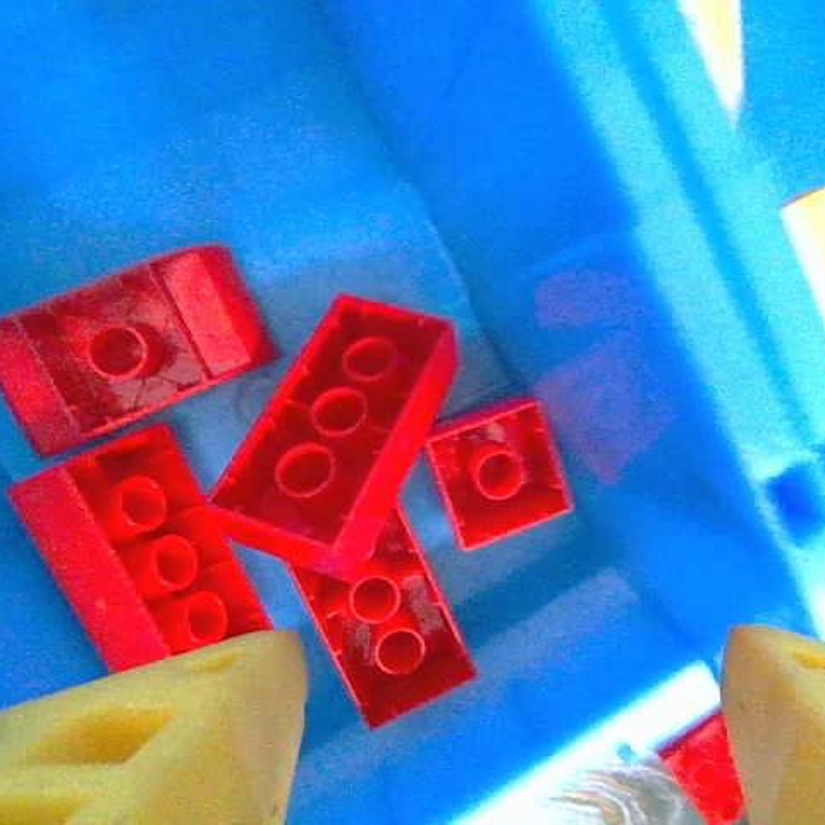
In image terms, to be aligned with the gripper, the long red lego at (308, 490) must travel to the right.
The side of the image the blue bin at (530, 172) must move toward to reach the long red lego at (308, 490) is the left.
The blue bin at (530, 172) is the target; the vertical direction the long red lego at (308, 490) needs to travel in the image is up.
